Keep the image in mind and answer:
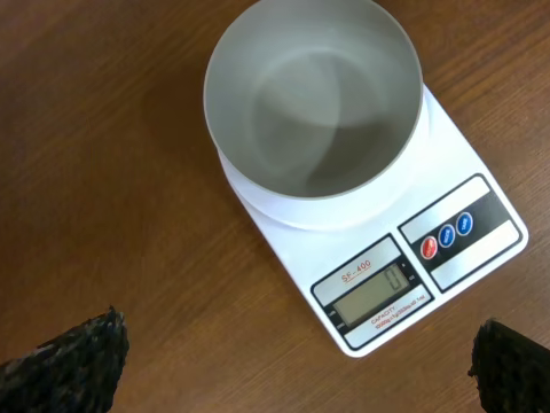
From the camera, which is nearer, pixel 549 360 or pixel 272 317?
pixel 549 360

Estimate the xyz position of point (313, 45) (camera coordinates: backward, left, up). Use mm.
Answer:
(-242, -25, 105)

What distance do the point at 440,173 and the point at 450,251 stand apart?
0.054m

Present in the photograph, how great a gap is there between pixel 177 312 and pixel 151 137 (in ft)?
0.463

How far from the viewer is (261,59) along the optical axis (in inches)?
9.52

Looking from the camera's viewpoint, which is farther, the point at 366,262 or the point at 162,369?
the point at 162,369

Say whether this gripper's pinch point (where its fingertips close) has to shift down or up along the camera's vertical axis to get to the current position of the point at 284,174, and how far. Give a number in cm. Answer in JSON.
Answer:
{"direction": "up", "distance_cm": 5.4}

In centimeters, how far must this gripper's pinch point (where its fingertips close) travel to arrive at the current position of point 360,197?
15.7

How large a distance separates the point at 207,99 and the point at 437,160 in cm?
15.4

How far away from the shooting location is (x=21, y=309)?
319 millimetres

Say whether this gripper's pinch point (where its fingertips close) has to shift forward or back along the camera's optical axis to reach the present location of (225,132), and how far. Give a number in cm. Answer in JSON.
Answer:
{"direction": "forward", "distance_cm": 12.8}

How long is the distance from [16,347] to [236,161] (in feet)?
0.832

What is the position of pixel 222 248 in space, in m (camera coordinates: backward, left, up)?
(-0.292, 0.040, -0.032)

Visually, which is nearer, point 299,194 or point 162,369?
point 299,194

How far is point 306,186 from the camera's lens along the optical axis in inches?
9.13

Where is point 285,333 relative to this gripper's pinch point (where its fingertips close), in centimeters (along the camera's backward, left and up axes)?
(-18.3, -0.1, -6.1)

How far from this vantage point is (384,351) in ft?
0.867

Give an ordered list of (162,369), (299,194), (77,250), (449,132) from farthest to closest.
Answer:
(77,250) → (162,369) → (449,132) → (299,194)

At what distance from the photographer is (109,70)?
1.058 ft

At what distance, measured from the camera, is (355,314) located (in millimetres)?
253

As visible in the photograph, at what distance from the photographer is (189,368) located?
0.289 metres

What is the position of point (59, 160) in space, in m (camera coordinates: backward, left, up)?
(-0.324, 0.179, 0.039)

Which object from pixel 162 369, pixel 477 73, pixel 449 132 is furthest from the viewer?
pixel 162 369

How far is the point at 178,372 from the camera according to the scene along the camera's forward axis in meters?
0.291

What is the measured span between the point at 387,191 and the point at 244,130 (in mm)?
102

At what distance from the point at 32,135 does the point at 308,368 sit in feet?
0.973

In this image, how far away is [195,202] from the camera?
29.9cm
